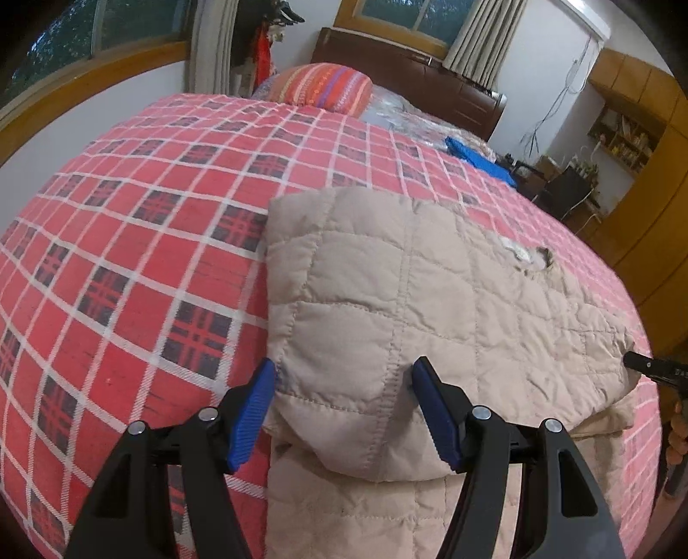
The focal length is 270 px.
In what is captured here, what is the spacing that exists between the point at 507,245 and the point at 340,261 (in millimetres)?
243

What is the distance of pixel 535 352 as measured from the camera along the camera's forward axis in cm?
17.9

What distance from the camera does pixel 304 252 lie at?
16.9 cm

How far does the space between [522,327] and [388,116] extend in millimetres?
1847

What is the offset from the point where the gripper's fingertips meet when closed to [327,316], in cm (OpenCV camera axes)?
(-0.8, -2.2, 1.0)

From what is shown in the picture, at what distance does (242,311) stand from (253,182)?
149 mm

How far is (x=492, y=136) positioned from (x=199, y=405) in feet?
9.731

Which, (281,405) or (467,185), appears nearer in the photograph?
(281,405)

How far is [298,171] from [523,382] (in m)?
0.299

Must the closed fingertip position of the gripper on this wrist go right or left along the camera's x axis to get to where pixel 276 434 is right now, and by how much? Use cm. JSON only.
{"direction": "left", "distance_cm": 3.4}

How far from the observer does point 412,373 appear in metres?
0.122

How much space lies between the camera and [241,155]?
0.270 metres

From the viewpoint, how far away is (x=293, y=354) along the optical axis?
13.1 centimetres

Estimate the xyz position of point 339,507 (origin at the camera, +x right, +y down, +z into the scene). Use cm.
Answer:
(-0.2, 10.6, 9.8)

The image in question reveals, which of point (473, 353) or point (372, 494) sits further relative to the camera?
point (473, 353)

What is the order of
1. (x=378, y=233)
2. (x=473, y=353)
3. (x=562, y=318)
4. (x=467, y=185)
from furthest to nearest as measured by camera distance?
(x=467, y=185) > (x=562, y=318) > (x=378, y=233) > (x=473, y=353)

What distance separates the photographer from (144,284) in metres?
0.155

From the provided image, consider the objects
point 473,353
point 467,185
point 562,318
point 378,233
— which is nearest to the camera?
point 473,353

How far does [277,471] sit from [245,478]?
0.024 meters

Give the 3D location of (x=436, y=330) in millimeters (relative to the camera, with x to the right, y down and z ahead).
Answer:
(56, 23, 151)

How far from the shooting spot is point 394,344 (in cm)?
13.6

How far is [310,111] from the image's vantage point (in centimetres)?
41.9

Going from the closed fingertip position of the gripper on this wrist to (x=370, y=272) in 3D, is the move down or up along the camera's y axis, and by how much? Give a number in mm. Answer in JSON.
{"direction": "up", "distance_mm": 47}

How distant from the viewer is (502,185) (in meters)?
0.462

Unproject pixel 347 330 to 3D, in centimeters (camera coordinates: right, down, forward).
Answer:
(0.2, 2.0, 13.6)

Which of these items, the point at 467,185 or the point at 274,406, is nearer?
the point at 274,406

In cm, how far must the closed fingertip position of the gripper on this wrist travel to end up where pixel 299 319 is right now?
3.3
